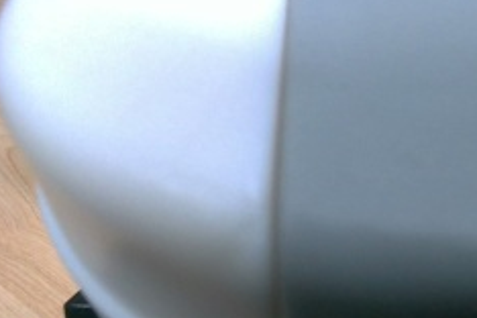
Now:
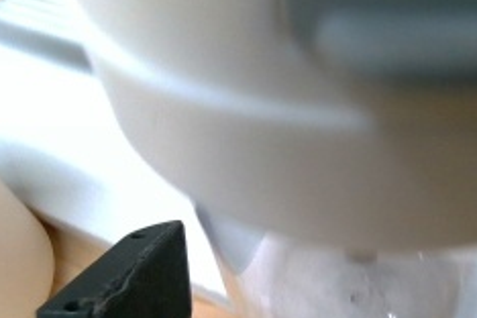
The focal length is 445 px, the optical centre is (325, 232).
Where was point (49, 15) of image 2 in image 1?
out of view
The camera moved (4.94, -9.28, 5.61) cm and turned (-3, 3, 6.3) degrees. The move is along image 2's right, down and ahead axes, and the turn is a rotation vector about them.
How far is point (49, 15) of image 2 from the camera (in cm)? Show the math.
Match in image 1: out of view, so can't triangulate
Estimated depth ≈ 26.0 cm
